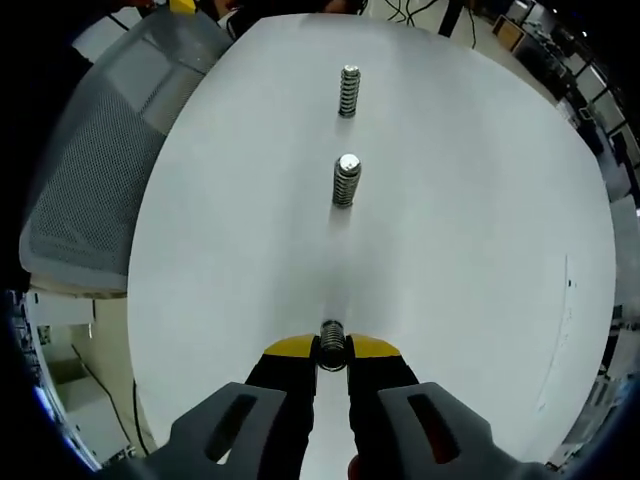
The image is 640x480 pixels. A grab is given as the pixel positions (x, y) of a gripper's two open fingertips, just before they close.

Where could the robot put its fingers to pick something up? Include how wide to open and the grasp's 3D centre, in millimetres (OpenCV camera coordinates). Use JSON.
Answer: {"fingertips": [[314, 175], [374, 199]], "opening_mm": 43, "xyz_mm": [11, -38, 136]}

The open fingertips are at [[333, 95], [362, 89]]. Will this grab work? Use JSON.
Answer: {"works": true}

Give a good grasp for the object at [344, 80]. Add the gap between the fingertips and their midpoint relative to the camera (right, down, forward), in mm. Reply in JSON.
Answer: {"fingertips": [[321, 104], [373, 86]], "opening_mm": 57, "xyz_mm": [18, -132, 151]}

